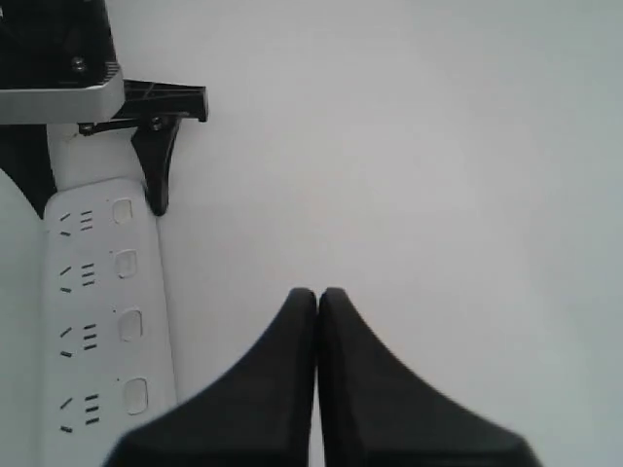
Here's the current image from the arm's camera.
Q1. Estimate how far the power strip at (96, 310) sits to the left or right of the gripper tips. Measure in cm. Roughly is fine.
A1. Roughly 13 cm to the left for the power strip at (96, 310).

Q2. What's the z-distance of the power strip at (96, 310) from the camera, in cm? Roughly is fine.
A2. Somewhere near 30 cm.

